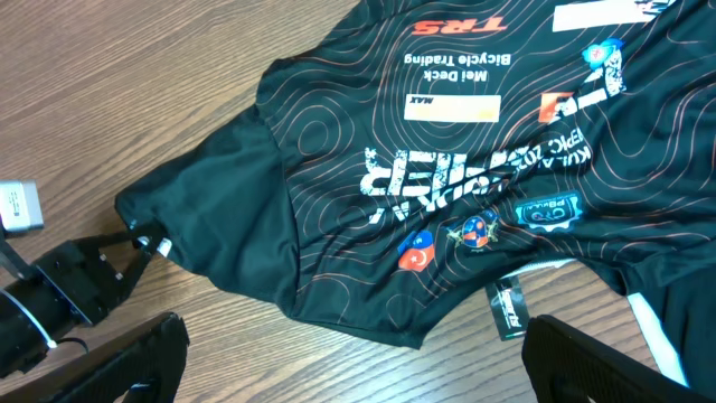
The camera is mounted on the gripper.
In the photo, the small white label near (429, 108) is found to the right of the gripper.
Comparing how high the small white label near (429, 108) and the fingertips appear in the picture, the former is higher.
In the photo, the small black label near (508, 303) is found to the right of the gripper.
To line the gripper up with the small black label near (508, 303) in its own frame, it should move 13.6 centimetres right and 14.7 centimetres down.
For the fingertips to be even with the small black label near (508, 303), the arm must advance 18.4 centimetres.
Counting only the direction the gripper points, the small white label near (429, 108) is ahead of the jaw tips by 28.5 centimetres.
